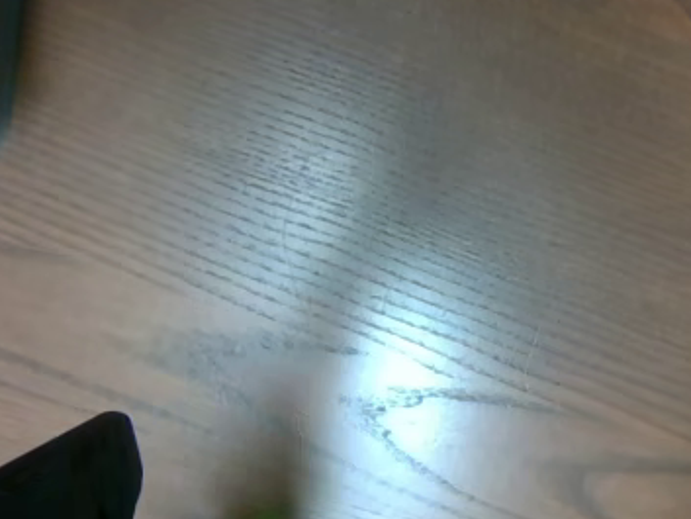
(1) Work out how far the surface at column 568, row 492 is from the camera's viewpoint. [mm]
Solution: 331 mm
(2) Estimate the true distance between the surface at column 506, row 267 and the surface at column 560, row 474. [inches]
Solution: 5.0 in
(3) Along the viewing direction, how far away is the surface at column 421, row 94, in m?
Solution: 0.252 m
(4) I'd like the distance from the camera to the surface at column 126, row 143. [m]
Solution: 0.282 m
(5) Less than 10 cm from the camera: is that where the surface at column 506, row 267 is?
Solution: No
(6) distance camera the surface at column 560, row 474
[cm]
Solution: 32.7 cm
